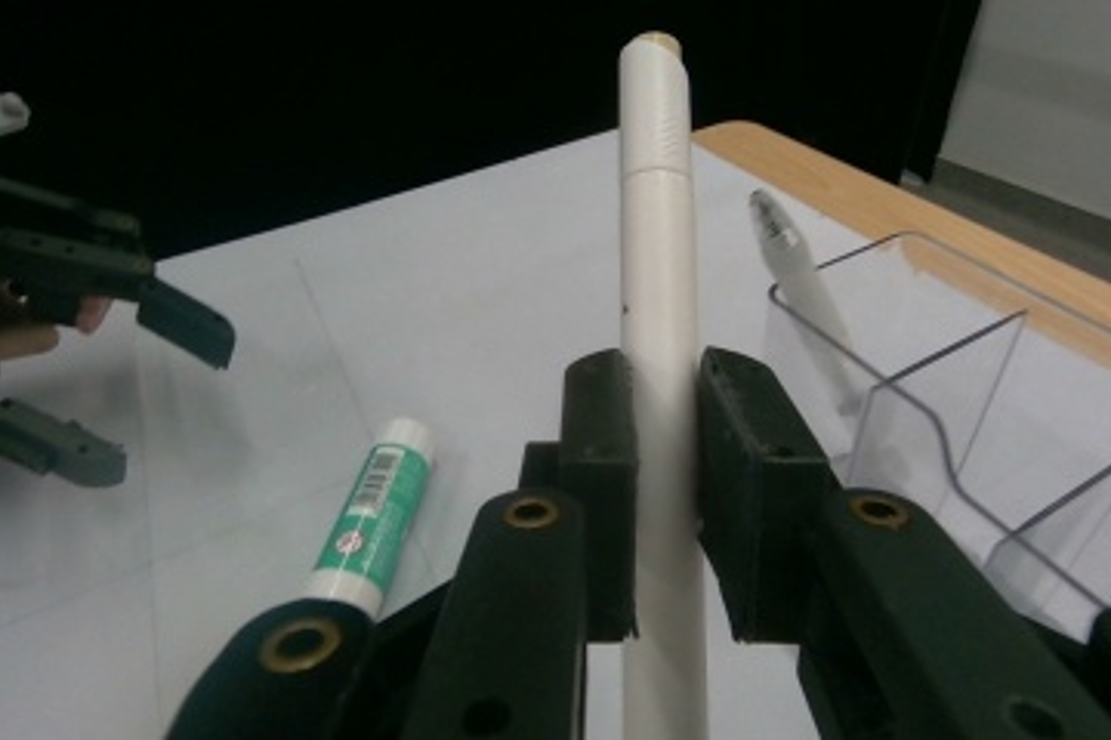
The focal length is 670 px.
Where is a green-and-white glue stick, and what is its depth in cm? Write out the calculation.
Location: (365, 538)
Edge pixels: (346, 502), (410, 525)
Span in the image = sqrt((410 - 346)^2 + (525 - 502)^2) = 68 px
Physical span: about 2.4 cm
Depth = focal length * physical span / span in the image = 670 * 2.4 / 68 = 23.6 cm
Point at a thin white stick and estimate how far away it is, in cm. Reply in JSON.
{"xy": [665, 655], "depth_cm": 8.2}
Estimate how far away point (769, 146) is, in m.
0.55
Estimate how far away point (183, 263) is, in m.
0.42
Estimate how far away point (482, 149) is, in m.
0.92
